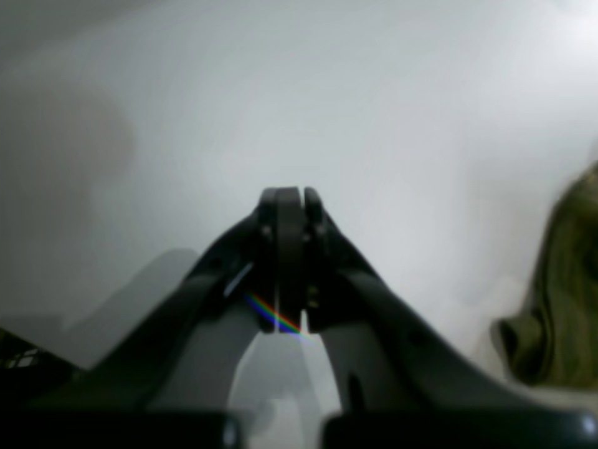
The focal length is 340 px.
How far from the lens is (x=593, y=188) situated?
22.8 centimetres

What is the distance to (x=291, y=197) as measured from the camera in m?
0.112

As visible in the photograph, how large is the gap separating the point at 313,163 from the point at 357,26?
109mm

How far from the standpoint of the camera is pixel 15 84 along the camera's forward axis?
21.0 centimetres

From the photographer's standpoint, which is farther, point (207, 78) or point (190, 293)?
point (207, 78)

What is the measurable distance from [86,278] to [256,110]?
0.146 metres

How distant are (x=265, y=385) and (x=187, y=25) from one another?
0.240m

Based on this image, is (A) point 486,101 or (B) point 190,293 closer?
(B) point 190,293

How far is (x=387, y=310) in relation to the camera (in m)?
0.070

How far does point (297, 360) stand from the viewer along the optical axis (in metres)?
0.192

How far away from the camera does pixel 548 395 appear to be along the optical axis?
0.202 meters

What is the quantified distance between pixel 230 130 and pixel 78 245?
115mm

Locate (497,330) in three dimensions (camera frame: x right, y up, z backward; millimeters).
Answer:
(118, -63, -205)

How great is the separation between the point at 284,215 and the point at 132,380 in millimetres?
63

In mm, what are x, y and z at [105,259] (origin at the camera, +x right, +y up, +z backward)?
(-114, -21, -195)

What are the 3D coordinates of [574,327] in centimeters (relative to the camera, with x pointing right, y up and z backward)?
(16.3, -6.1, -20.5)

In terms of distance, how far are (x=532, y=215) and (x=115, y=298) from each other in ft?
0.861

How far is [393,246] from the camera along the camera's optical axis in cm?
21.1

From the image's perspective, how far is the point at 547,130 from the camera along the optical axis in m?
0.236

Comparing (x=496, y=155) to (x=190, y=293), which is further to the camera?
(x=496, y=155)

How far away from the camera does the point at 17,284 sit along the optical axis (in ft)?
0.613
